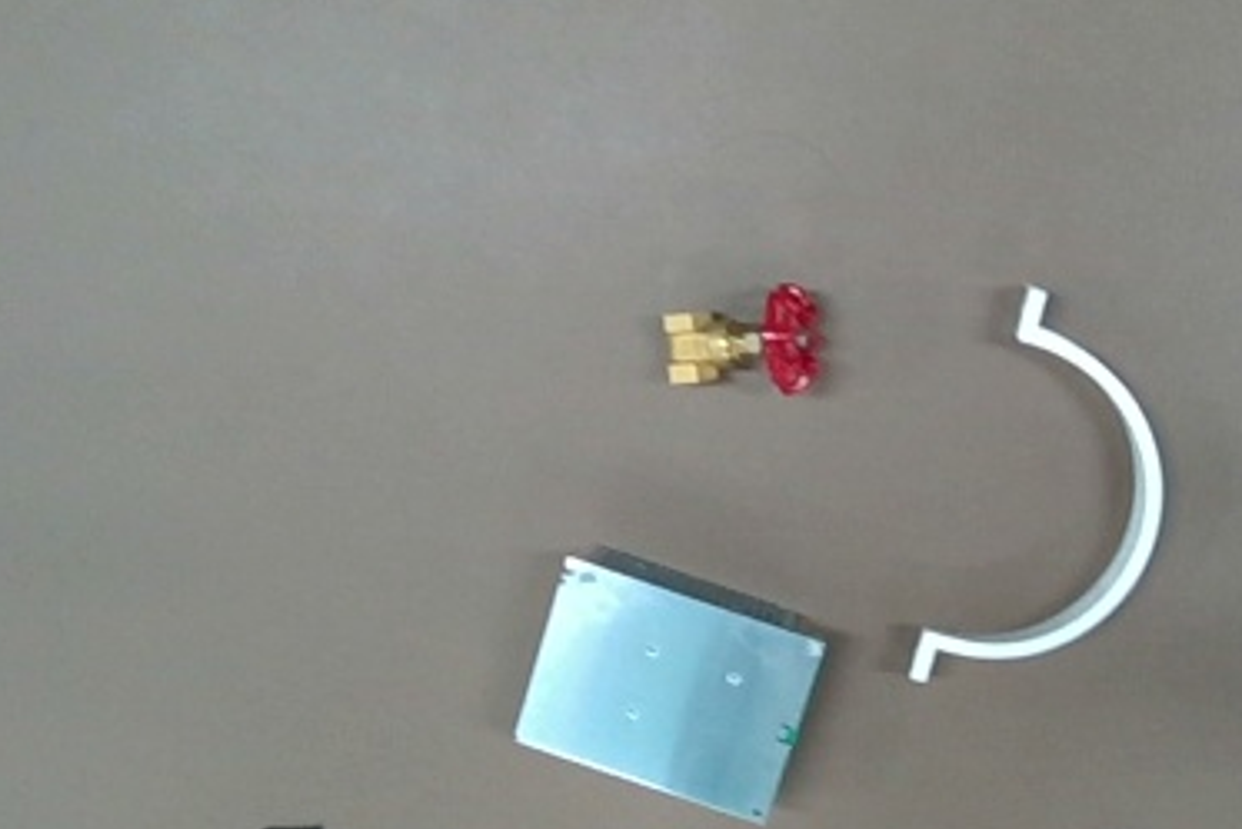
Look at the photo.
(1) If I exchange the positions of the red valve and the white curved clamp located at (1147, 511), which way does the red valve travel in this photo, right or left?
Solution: right
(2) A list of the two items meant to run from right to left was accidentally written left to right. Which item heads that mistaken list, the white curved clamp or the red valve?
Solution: the red valve
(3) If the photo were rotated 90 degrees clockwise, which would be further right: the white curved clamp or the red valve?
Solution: the red valve
